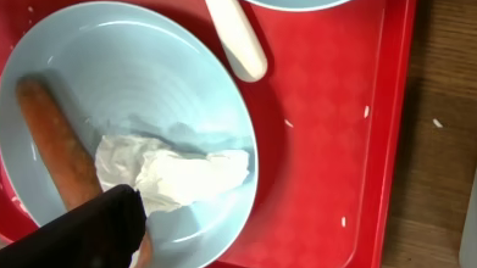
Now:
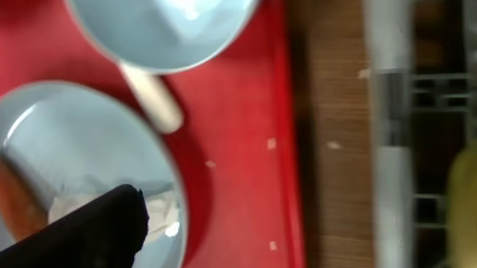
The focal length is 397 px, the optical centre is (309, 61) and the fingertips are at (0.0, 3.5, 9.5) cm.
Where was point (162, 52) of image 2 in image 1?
out of view
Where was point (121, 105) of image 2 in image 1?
[196, 41]
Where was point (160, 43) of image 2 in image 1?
out of view
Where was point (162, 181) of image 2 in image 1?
[228, 134]
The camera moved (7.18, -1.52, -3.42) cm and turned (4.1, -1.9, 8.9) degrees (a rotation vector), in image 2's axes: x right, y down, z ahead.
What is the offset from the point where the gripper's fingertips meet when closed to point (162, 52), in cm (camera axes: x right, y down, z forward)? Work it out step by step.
Same point in image 1: out of view, so can't triangulate
Estimated depth ≈ 24.5 cm
Right of the camera = (x - centre x) * depth / focal length = (162 - 309) * 24.5 / 397 = -9.1 cm
Down from the camera = (y - centre y) * depth / focal length = (52 - 61) * 24.5 / 397 = -0.6 cm
Offset = (right, down, depth) - fingertips = (-9.1, -0.6, 24.5) - (0.0, 3.5, 9.5) = (-9.1, -4.1, 15.0) cm
Between the fingers? no
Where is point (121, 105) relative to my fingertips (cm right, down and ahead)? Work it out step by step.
Same point in image 1: (196, 41)
Lens distortion: small
Without the rotation = (196, 41) rotated by (-4.1, 1.9, -8.9) degrees = (210, 86)
Shift in x = 210 - 121 = 89 px
Pixels from centre = 210 - 309 = -99 px
Depth = (focal length * move right - pixels from centre * move ahead) / shift = (397 * 7.18 - (-99) * (-3.42)) / 89 = (2850.46 - 338.58) / 89 = 2511.88 / 89 = 28.2 cm
Right of the camera ≈ -13.5 cm
Down from the camera ≈ 3.2 cm
Offset = (right, down, depth) - fingertips = (-13.5, 3.2, 28.2) - (0.0, 3.5, 9.5) = (-13.5, -0.3, 18.7) cm
Between the fingers? no
